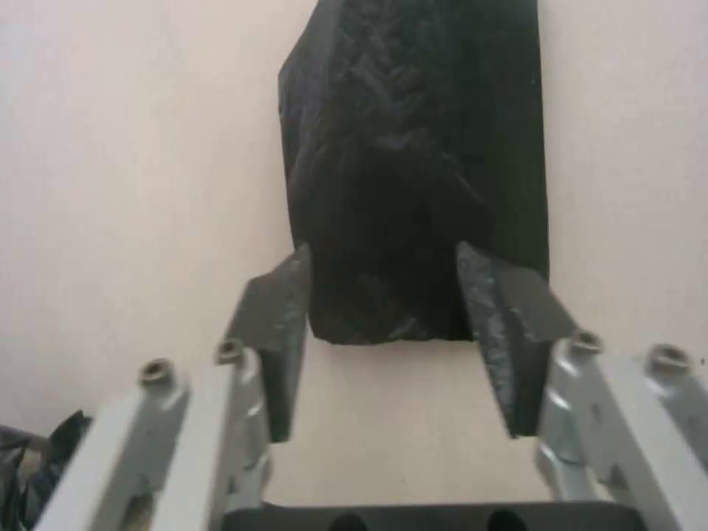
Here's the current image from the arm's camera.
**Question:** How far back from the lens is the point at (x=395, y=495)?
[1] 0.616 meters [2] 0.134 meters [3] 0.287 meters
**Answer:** [1] 0.616 meters

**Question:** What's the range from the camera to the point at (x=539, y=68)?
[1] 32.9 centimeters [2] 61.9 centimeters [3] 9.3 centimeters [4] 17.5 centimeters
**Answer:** [1] 32.9 centimeters

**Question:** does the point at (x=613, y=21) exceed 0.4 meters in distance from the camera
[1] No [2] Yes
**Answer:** [1] No

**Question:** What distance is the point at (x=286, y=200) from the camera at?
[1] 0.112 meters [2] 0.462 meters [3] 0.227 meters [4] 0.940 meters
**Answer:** [2] 0.462 meters

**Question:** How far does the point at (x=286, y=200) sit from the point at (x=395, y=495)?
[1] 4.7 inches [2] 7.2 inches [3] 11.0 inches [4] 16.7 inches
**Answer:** [4] 16.7 inches

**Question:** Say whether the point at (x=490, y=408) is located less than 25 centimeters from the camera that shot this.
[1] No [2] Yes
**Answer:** [1] No

